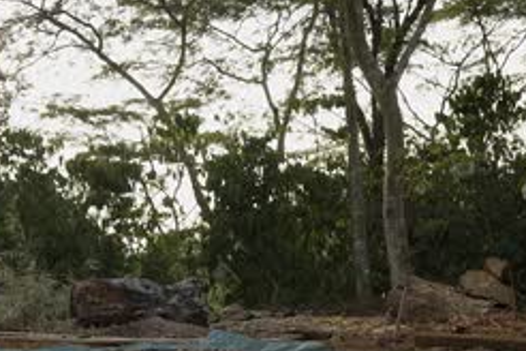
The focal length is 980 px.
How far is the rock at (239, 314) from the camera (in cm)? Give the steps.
Endpoints: (218, 315), (257, 312)
True size ≈ 29.1 cm
Size in pixels = √((257 − 218)² + (315 − 312)²) = 39 px
Depth = focal length × true size ÷ size in pixels = 980 × 29.1 ÷ 39 = 731.2 cm
